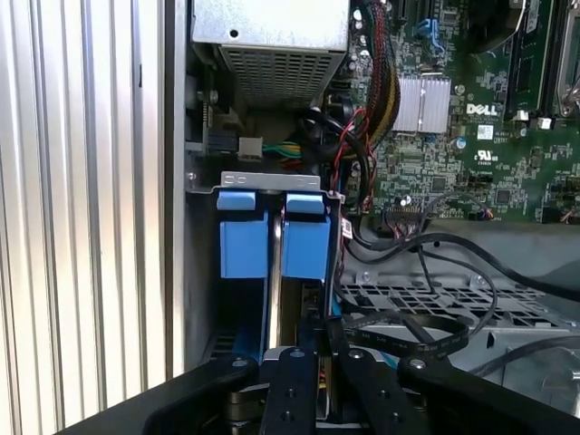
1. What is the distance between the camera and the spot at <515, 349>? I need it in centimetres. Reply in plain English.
The distance from the camera to the spot at <515, 349> is 22.0 cm.
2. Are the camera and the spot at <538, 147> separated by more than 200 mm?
Yes.
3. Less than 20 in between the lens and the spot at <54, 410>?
Yes.
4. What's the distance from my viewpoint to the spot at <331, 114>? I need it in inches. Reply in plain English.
From the viewpoint of this photo, the spot at <331, 114> is 10.9 in away.
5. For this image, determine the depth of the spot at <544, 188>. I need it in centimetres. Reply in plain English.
The spot at <544, 188> is at a depth of 30.8 cm.
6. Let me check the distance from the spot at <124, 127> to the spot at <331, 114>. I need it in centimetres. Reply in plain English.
The real-world distance between the spot at <124, 127> and the spot at <331, 114> is approximately 17.3 cm.
